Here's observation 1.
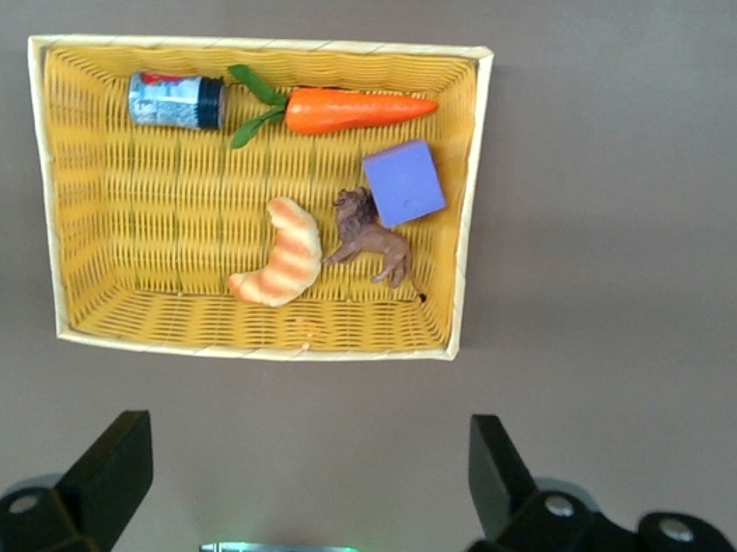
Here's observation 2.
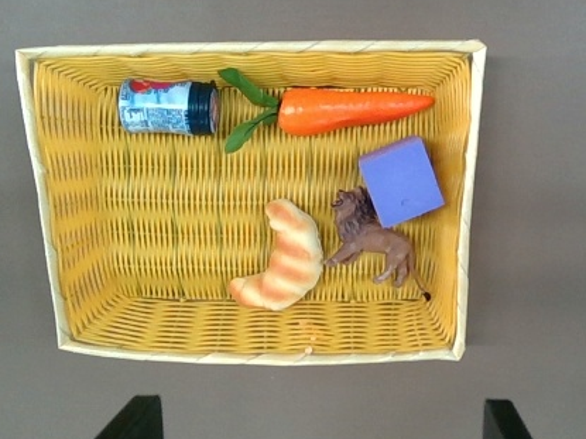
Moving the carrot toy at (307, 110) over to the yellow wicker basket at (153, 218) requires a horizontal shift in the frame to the left.
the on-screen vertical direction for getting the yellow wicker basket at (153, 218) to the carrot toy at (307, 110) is up
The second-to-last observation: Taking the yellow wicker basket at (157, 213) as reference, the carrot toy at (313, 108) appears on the right side in the photo.
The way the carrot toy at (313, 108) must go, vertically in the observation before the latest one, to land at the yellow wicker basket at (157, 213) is down.
